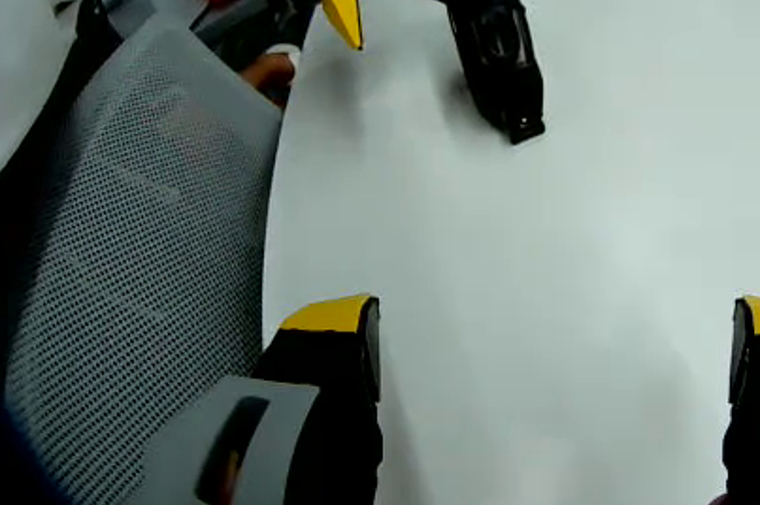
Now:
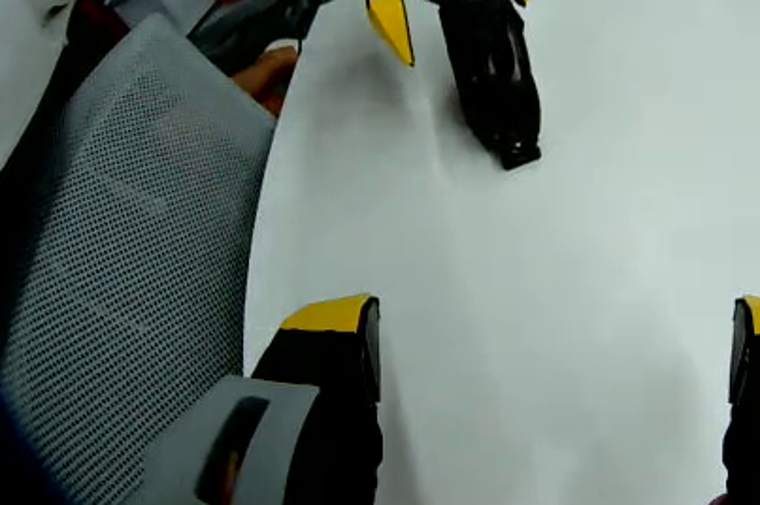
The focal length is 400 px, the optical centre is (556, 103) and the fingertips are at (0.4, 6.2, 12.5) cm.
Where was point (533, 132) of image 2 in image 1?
[537, 109]
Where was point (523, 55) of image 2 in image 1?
[527, 38]
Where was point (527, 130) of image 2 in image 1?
[531, 108]
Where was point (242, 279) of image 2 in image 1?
[255, 270]
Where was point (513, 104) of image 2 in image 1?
[518, 85]
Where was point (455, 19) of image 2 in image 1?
[460, 10]
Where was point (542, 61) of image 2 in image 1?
[539, 47]
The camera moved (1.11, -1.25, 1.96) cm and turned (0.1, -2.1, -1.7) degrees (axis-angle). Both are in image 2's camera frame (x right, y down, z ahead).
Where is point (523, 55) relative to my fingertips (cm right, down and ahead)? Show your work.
Same point in image 1: (527, 38)
Lens distortion: small
Without the rotation = (527, 38) rotated by (-0.1, 2.1, 1.7) degrees = (544, 38)
Shift in x = 544 - 523 = 21 px
Pixels from centre = 544 - 556 = -12 px
Depth = (focal length * move right - pixels from centre * move ahead) / shift = (400 * 1.11 - (-12) * 1.96) / 21 = (444 - (-23.52)) / 21 = 467.52 / 21 = 22.3 cm
Right of the camera = (x - centre x) * depth / focal length = (523 - 556) * 22.3 / 400 = -1.8 cm
Down from the camera = (y - centre y) * depth / focal length = (55 - 103) * 22.3 / 400 = -2.7 cm
Offset = (right, down, depth) - fingertips = (-1.8, -2.7, 22.3) - (0.4, 6.2, 12.5) = (-2.2, -8.9, 9.8) cm
Would closing now pinch that exact spot? no
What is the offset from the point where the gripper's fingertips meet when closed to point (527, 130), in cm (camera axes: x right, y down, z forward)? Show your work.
Same point in image 1: (531, 108)
Lens distortion: small
Without the rotation = (531, 108) rotated by (-0.1, 2.1, 1.7) degrees = (546, 108)
Shift in y = 108 - 130 = -22 px
Pixels from centre = 108 - 103 = 5 px
Depth = (focal length * move down - pixels from centre * move ahead) / shift = (400 * (-1.25) - 5 * 1.96) / (-22) = (-500 - 9.8) / (-22) = -509.8 / (-22) = 23.2 cm
Right of the camera = (x - centre x) * depth / focal length = (527 - 556) * 23.2 / 400 = -1.7 cm
Down from the camera = (y - centre y) * depth / focal length = (130 - 103) * 23.2 / 400 = 1.6 cm
Offset = (right, down, depth) - fingertips = (-1.7, 1.6, 23.2) - (0.4, 6.2, 12.5) = (-2.1, -4.6, 10.7) cm
Would closing now pinch that exact spot? no
